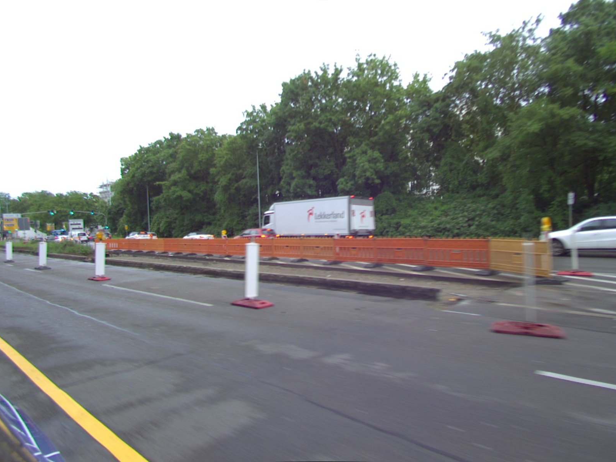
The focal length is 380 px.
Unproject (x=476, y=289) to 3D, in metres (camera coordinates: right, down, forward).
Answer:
(4.44, 1.50, 9.90)

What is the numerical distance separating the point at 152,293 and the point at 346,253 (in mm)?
7948

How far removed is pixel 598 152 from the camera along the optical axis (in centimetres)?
1940

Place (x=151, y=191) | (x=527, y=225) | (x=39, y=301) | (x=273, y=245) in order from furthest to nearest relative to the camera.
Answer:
(x=151, y=191) > (x=527, y=225) > (x=273, y=245) > (x=39, y=301)

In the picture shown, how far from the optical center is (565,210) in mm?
21638

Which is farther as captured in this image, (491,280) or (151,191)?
(151,191)

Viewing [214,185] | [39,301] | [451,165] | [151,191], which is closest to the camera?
[39,301]

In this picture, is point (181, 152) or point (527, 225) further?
point (181, 152)

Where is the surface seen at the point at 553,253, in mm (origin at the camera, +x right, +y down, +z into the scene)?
(6228, 552, 9480)

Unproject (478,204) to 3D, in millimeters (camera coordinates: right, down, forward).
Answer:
(11634, -1742, 25674)

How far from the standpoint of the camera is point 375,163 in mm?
30998

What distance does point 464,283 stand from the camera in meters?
10.8

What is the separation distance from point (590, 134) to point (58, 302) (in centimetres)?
2408

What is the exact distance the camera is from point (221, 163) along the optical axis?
48662 millimetres

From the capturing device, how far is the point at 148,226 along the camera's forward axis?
6979cm

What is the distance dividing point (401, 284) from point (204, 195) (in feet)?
160

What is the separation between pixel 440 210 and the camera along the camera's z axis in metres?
28.1

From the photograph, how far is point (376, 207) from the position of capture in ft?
86.4

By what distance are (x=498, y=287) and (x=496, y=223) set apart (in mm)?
15023

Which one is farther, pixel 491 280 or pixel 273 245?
pixel 273 245

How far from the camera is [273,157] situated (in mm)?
40298

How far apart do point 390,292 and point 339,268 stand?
17.3 ft

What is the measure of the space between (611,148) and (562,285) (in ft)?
46.9
